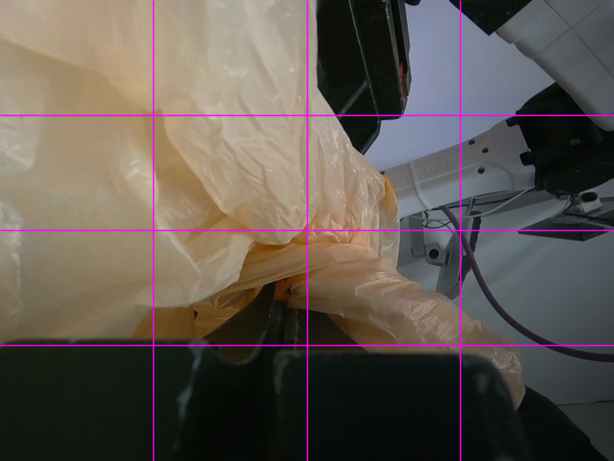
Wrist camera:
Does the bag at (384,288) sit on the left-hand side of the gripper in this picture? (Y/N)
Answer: N
